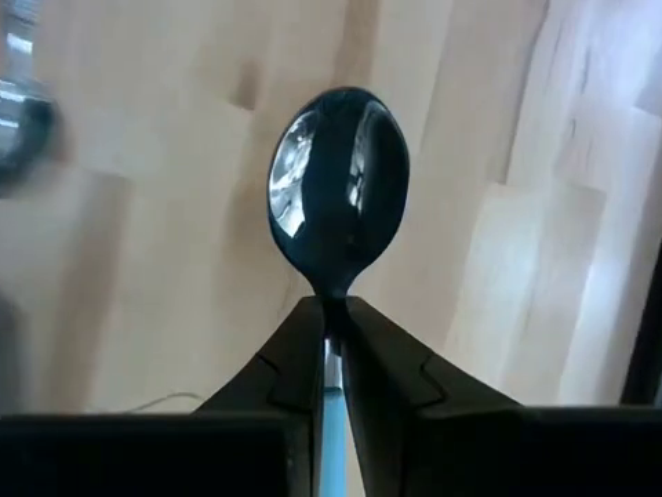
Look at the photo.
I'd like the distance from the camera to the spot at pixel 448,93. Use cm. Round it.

It's roughly 24cm from the lens.

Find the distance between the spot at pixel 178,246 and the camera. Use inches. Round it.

It's roughly 8in from the lens.

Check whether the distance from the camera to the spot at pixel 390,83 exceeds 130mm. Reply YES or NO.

YES

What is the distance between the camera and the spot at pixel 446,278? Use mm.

About 252mm from the camera.

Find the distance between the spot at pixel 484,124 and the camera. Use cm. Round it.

The camera is 25cm from the spot at pixel 484,124.

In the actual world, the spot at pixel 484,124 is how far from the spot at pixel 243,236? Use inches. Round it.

Around 6in.

